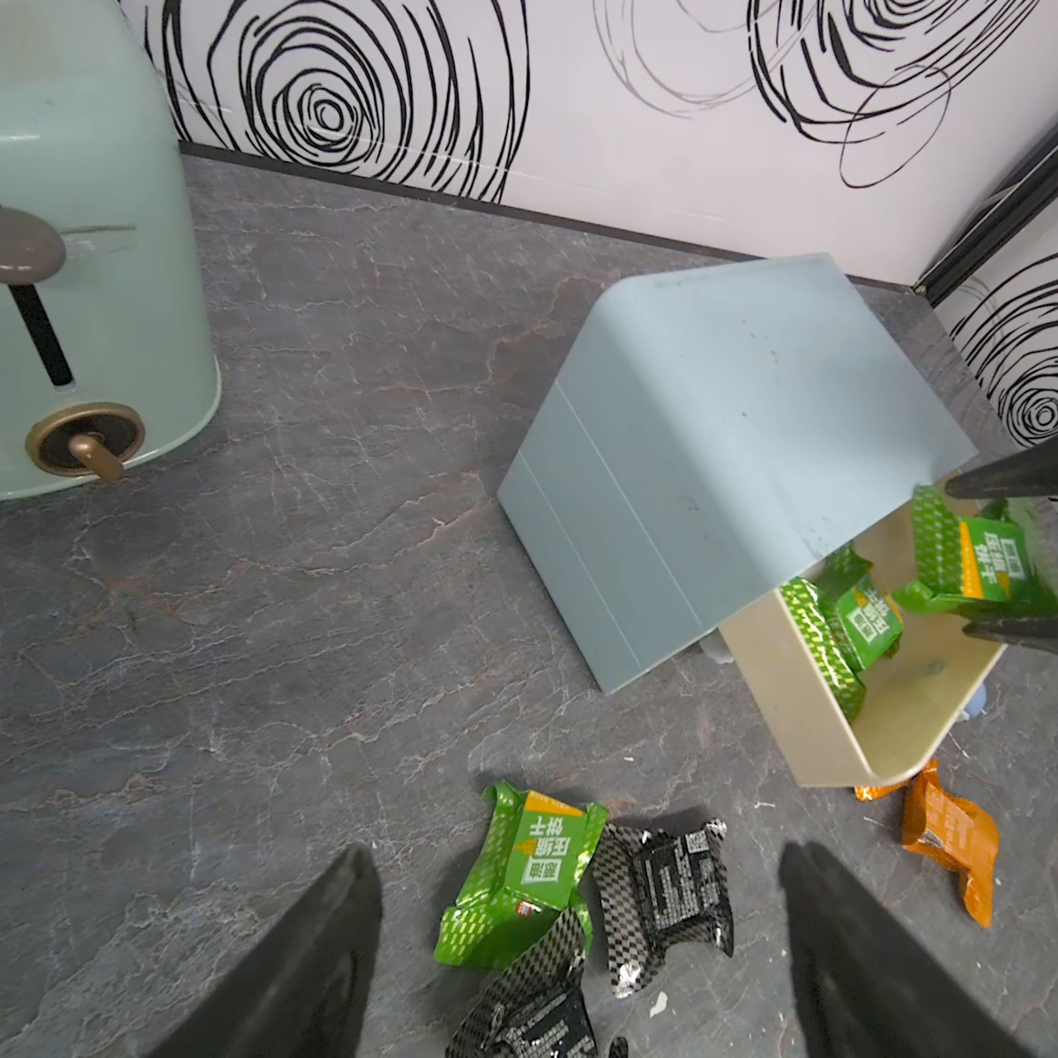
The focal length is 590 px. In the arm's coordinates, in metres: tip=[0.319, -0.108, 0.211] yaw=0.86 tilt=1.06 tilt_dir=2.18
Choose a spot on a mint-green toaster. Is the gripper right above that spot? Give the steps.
Mint-green toaster: pixel (18, 321)
Where the gripper would land: (388, 898)
Gap right in the picture ≈ -0.158 m
Gap up in the picture ≈ 0.149 m
Picture right, in the arm's axes = (cos(yaw), sin(yaw)) = (cos(0.86), sin(0.86)) = (0.652, 0.758)
Picture up, in the arm's axes = (-sin(yaw), cos(yaw)) = (-0.758, 0.652)
Move = gap right × picture right + gap up × picture up = -0.158 × (0.652, 0.758) + 0.149 × (-0.758, 0.652) = (-0.216, -0.023) m
Goal = tip + move = (0.319, -0.108) + (-0.216, -0.023) = (0.103, -0.131) m
Length of the move = √((-0.216)² + (-0.023)²) = 0.217 m
Lined up (within 0.02 m)? 0.217 ≥ 0.02, so no
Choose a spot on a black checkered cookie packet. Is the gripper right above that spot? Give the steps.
Black checkered cookie packet: pixel (659, 875)
Where the gripper would land: (388, 898)
Gap right in the picture ≈ 0.125 m
Gap up in the picture ≈ 0.010 m
Picture right, in the arm's axes = (cos(yaw), sin(yaw)) = (cos(0.86), sin(0.86)) = (0.652, 0.758)
Picture up, in the arm's axes = (-sin(yaw), cos(yaw)) = (-0.758, 0.652)
Move = gap right × picture right + gap up × picture up = 0.125 × (0.652, 0.758) + 0.010 × (-0.758, 0.652) = (0.074, 0.101) m
Goal = tip + move = (0.319, -0.108) + (0.074, 0.101) = (0.393, -0.007) m
Length of the move = √(0.074² + 0.101²) = 0.125 m
Lined up (within 0.02 m)? 0.125 ≥ 0.02, so no
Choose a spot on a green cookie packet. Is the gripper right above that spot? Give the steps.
Green cookie packet: pixel (977, 575)
Where the gripper would land: (388, 898)
Gap right in the picture ≈ 0.189 m
Gap up in the picture ≈ 0.104 m
Picture right, in the arm's axes = (cos(yaw), sin(yaw)) = (cos(0.86), sin(0.86)) = (0.652, 0.758)
Picture up, in the arm's axes = (-sin(yaw), cos(yaw)) = (-0.758, 0.652)
Move = gap right × picture right + gap up × picture up = 0.189 × (0.652, 0.758) + 0.104 × (-0.758, 0.652) = (0.044, 0.211) m
Goal = tip + move = (0.319, -0.108) + (0.044, 0.211) = (0.363, 0.103) m
Length of the move = √(0.044² + 0.211²) = 0.216 m
Lined up (within 0.02 m)? 0.216 ≥ 0.02, so no
